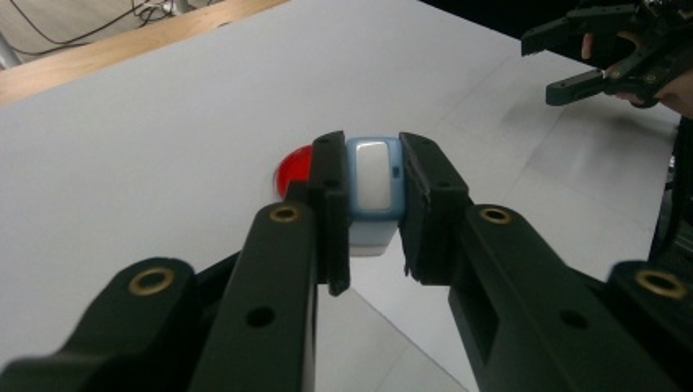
If I drew a straight line from the spot at (345, 173) to the spot at (661, 193), how long would it be in centimeters? Round it. Spell it out.
Thirty-six centimetres

Determine whether the spot at (116, 72) or the spot at (608, 196) is closer to the camera.
The spot at (608, 196)

What is the direct line distance between the spot at (608, 196) and the spot at (505, 177) in centimeters? Round it. Spell it out.
Nine centimetres

How long would a straight line from the spot at (38, 268) to the spot at (116, 72) be in centimeters? Round it. Spell it out.
Twenty-four centimetres

Looking from the camera, how much further away is the spot at (505, 177) than the spot at (169, 280) in centimeters? Round it. Spell it out.
Twenty-five centimetres

Camera-to-spot at (345, 173) range in centimeters? Round it. Spell it out.
Nine centimetres

Which object lies further away from the lens, the spot at (661, 193) or the spot at (38, 268)?
The spot at (661, 193)

